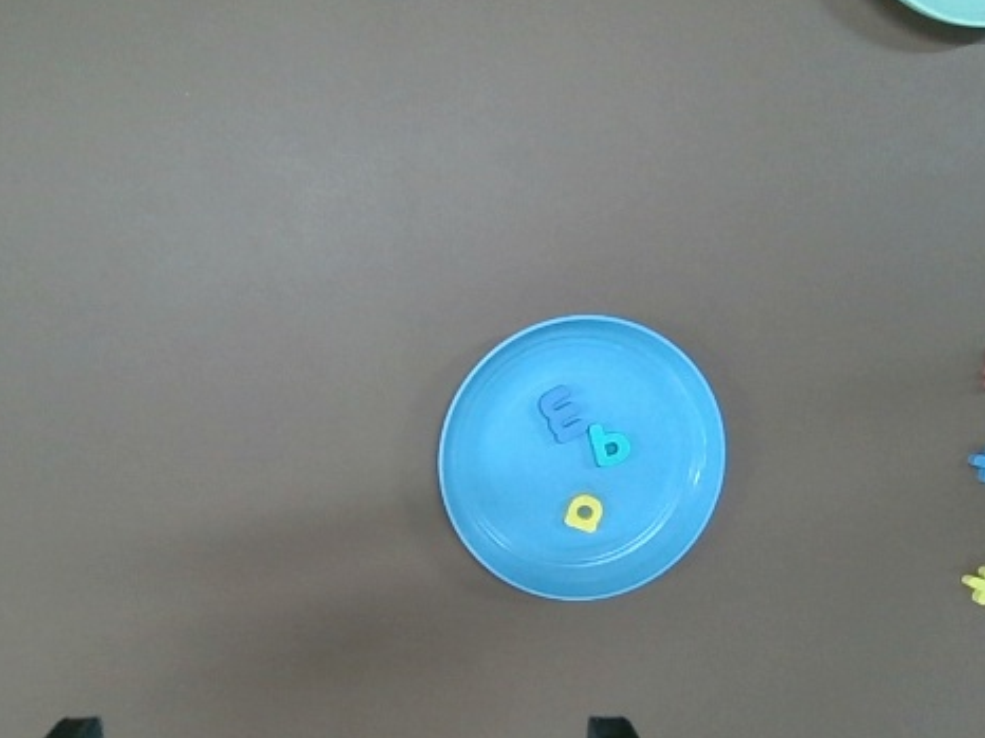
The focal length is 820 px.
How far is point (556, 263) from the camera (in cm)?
56.2
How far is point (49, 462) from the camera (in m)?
0.565
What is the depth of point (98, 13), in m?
0.529
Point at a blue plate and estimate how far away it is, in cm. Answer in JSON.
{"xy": [584, 438], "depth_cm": 57.5}
